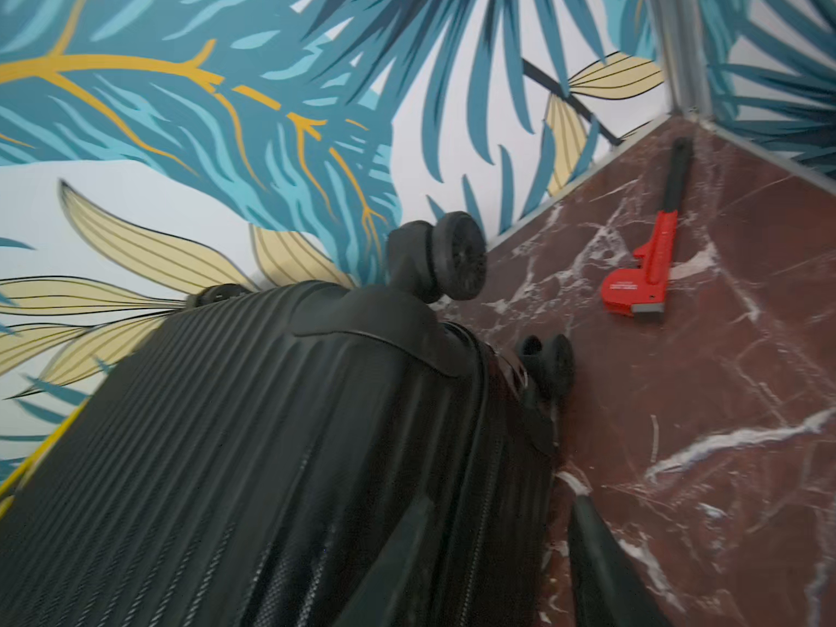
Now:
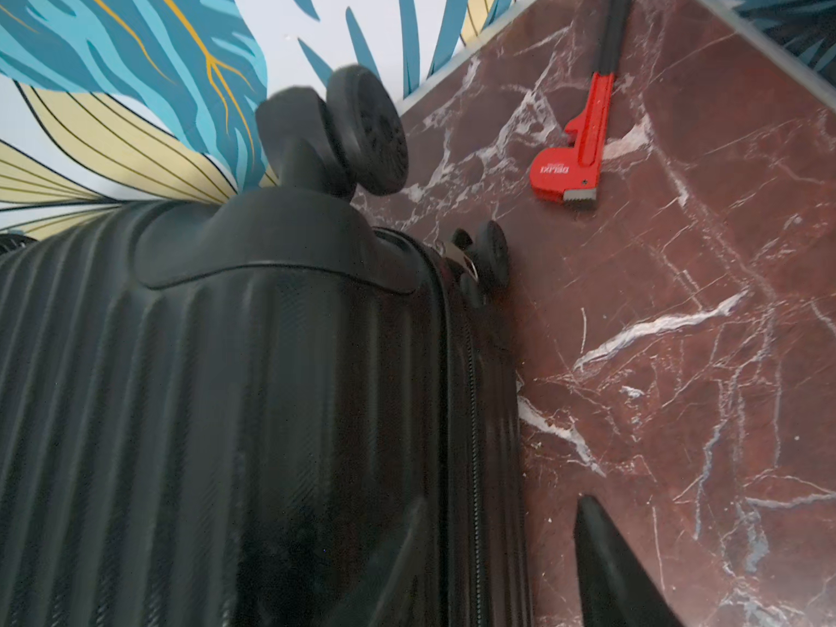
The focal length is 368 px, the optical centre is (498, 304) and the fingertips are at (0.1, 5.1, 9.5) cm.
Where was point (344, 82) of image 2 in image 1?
[446, 222]
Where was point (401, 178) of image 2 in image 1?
[474, 289]
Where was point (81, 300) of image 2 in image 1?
[257, 335]
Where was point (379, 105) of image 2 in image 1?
[468, 238]
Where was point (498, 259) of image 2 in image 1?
[560, 365]
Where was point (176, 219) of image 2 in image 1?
[323, 295]
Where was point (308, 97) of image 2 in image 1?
[419, 228]
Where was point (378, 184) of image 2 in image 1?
[455, 293]
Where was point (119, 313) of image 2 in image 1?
[273, 347]
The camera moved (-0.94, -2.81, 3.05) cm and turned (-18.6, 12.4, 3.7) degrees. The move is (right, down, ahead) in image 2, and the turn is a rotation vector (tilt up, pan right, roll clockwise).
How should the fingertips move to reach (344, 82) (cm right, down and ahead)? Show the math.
Match in image 1: (446, 222)
Lens distortion: small, but non-square pixels can throw off triangulation
Estimated depth ≈ 15.2 cm
Right of the camera ≈ -6.4 cm
Down from the camera ≈ -8.6 cm
Offset = (right, down, depth) − fingertips = (-6.4, -8.6, 15.2) − (0.1, 5.1, 9.5) = (-6.5, -13.7, 5.7) cm
Between the fingers? no
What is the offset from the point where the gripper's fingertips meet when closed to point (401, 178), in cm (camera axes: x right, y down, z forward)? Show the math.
Match in image 1: (474, 289)
Lens distortion: small, but non-square pixels can throw off triangulation
Estimated depth ≈ 17.7 cm
Right of the camera ≈ -4.7 cm
Down from the camera ≈ -5.7 cm
Offset = (right, down, depth) − fingertips = (-4.7, -5.7, 17.7) − (0.1, 5.1, 9.5) = (-4.8, -10.8, 8.2) cm
Between the fingers? no
